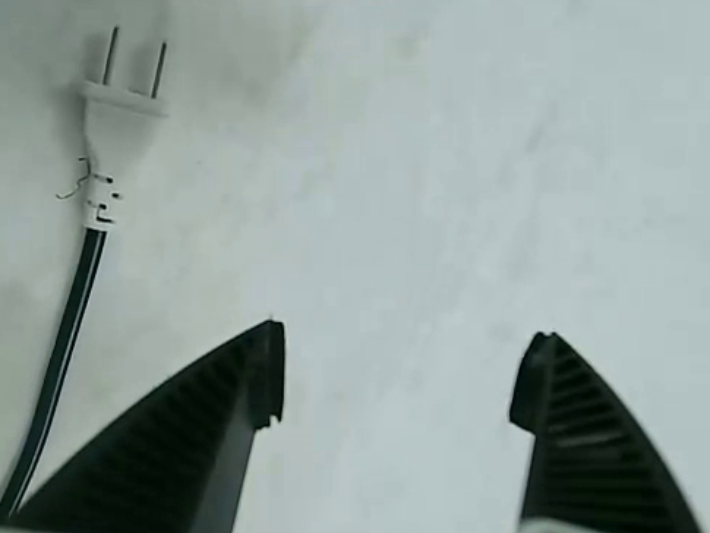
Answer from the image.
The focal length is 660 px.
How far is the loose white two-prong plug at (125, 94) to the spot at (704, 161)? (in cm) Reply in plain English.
Measured in 3D, the distance from the loose white two-prong plug at (125, 94) to the spot at (704, 161) is 19.3cm.
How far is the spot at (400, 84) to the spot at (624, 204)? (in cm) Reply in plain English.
Measured in 3D, the distance from the spot at (400, 84) to the spot at (624, 204) is 8.9cm.
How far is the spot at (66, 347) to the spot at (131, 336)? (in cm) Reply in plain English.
Measured in 3D, the distance from the spot at (66, 347) to the spot at (131, 336) is 1.8cm.
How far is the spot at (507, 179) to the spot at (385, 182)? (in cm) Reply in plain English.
Measured in 3D, the distance from the spot at (507, 179) to the spot at (385, 182) is 4.1cm.
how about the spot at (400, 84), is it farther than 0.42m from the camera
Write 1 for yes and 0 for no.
0
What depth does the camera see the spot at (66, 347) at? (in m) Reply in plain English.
The spot at (66, 347) is at a depth of 0.186m.
